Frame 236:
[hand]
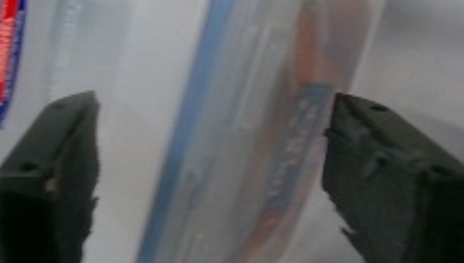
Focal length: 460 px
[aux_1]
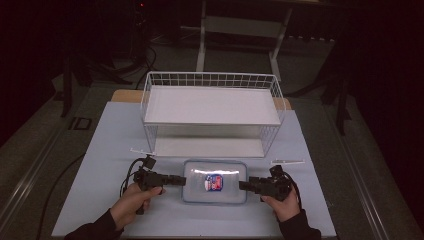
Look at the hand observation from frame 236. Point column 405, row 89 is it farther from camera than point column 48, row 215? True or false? True
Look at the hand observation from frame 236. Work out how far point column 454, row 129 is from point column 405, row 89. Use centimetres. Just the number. 2.0
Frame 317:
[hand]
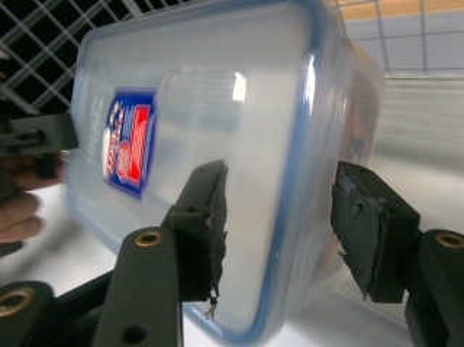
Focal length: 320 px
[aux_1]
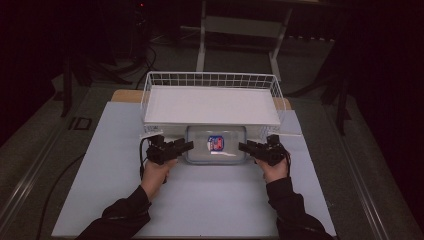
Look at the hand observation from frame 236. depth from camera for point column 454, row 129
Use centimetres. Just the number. 15.0
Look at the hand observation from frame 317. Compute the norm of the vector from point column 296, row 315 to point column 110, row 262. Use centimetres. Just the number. 17.1
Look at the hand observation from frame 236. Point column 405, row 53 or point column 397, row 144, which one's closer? point column 397, row 144
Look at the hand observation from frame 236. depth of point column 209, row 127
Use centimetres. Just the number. 8.4
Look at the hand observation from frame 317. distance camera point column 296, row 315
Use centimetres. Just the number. 16.7
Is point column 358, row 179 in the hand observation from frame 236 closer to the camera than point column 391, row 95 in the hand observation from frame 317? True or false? True
